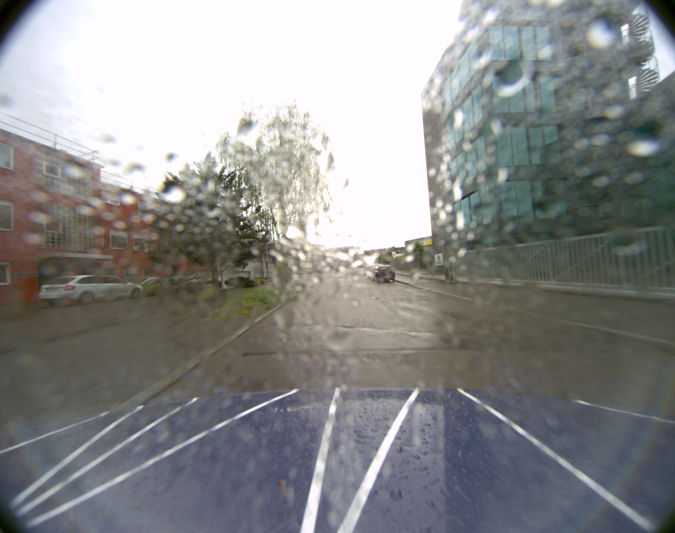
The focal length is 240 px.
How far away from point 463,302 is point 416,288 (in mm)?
5903

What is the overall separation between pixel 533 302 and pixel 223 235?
14.1 m

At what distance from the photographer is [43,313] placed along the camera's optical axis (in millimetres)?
9830

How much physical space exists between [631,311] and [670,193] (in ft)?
57.6

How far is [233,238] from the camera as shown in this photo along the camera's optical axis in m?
14.3

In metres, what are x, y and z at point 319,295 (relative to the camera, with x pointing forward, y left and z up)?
(13.63, 1.12, -1.53)

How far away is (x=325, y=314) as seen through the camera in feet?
27.4

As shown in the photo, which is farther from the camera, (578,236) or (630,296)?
(578,236)

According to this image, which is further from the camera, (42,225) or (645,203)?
(645,203)

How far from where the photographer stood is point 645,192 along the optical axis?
1714 cm

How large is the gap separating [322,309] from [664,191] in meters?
24.3

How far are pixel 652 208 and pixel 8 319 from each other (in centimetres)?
3549

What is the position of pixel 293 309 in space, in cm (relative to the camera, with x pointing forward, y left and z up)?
(958, 183, -162)

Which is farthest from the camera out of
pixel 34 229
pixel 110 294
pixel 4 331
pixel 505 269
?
pixel 34 229

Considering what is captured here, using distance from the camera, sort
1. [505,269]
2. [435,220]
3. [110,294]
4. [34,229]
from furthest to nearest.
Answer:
[435,220] → [34,229] → [110,294] → [505,269]

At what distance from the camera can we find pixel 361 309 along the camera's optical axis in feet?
29.8

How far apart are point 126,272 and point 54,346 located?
19.8 metres

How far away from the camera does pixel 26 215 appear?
13.3 meters

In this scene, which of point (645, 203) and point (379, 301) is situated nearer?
point (379, 301)

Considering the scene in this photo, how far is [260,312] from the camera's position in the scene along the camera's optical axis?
27.3ft

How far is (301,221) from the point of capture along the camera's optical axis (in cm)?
1621

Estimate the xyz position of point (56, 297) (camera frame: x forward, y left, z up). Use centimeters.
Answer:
(1074, 1281, -129)

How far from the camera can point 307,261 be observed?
6899 cm
